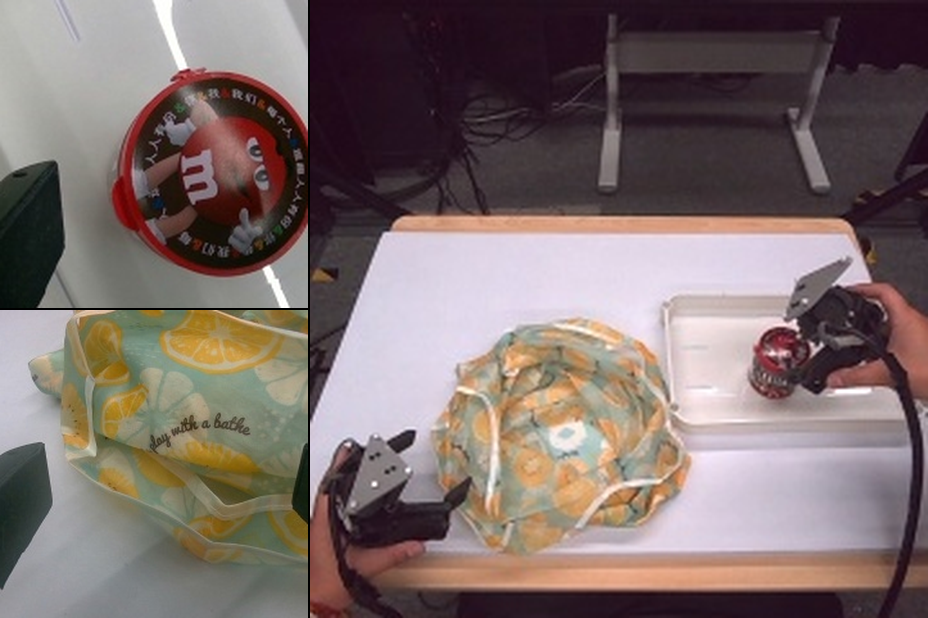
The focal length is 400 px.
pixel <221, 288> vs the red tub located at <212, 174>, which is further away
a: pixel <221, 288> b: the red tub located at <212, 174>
a
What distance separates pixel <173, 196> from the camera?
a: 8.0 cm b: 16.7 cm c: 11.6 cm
c
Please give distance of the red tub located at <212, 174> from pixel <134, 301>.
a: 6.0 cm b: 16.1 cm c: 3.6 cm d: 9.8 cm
d
